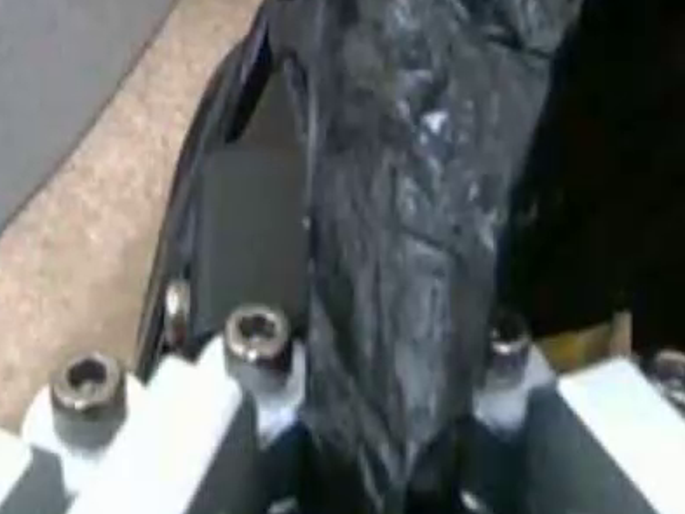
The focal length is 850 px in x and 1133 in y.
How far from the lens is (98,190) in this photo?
59.5 centimetres

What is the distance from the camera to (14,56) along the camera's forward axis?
0.52 m

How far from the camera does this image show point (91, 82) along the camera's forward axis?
60.3 centimetres

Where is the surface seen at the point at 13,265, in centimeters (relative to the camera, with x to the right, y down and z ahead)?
(-22.4, 0.5, 55.6)

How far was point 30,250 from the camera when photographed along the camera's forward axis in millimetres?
564

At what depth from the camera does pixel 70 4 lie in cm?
55.3

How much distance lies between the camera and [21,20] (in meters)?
0.51

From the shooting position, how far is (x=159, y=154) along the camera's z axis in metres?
0.61

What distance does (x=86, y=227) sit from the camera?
57.8 centimetres

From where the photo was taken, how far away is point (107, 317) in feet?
1.78
